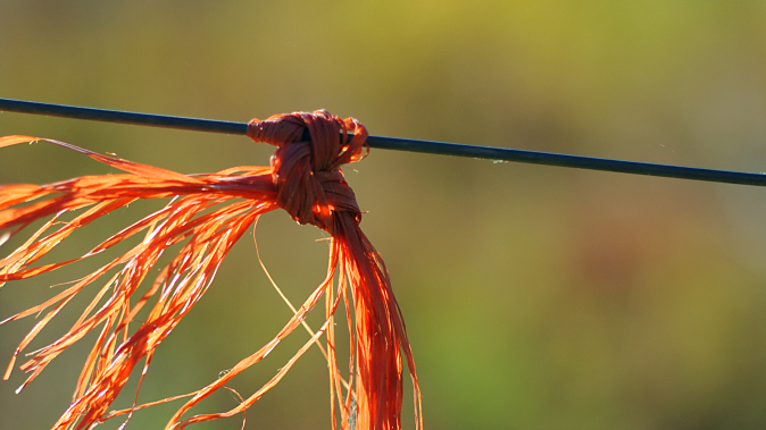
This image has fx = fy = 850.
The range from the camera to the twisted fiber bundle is 20.8 centimetres.
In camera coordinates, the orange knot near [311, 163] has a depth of 19.1 centimetres.
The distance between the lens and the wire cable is 18.9 centimetres.
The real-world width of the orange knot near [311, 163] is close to 2.7 centimetres.
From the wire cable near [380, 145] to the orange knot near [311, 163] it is 1.6 centimetres.
